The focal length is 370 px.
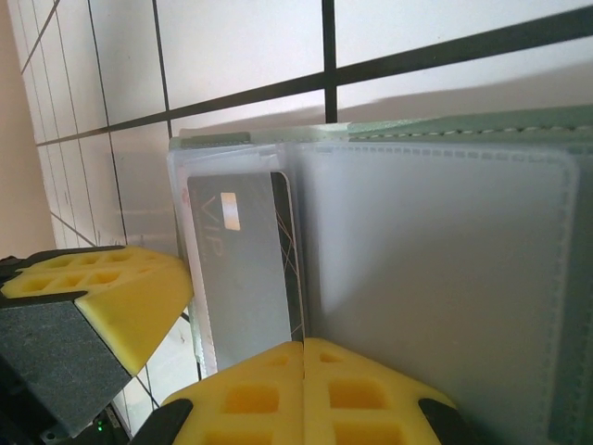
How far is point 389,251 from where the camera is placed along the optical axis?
0.245 feet

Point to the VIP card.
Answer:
(237, 268)

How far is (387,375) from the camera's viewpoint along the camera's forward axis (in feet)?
0.233

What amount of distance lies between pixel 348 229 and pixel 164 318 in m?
0.090

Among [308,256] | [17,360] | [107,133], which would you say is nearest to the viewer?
[308,256]

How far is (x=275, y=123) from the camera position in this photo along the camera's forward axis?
0.344 ft

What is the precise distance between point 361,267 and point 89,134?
272mm

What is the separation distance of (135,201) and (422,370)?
194mm

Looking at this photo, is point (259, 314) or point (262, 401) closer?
point (262, 401)

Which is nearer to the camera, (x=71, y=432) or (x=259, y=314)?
(x=259, y=314)

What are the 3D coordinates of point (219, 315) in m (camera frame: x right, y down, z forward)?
(-0.028, 0.032, 0.133)

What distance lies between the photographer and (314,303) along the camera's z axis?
96 mm

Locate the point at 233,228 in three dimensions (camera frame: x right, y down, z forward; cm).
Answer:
(-1.9, 0.1, 11.1)

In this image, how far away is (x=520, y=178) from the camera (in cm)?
5.4

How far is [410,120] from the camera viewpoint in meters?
0.071

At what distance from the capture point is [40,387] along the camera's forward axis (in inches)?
4.92

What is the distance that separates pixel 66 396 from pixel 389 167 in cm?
13.5

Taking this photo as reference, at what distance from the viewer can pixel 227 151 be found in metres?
0.106
